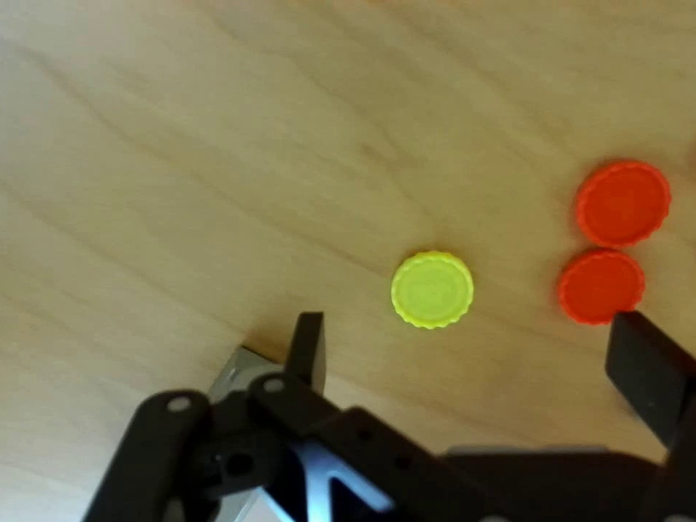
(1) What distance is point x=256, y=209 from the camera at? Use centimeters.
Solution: 19.9 cm
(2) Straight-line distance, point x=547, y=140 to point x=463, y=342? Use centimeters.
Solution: 8.8 cm
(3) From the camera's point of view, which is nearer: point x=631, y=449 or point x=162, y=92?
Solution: point x=162, y=92
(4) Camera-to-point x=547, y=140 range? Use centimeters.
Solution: 18.0 cm
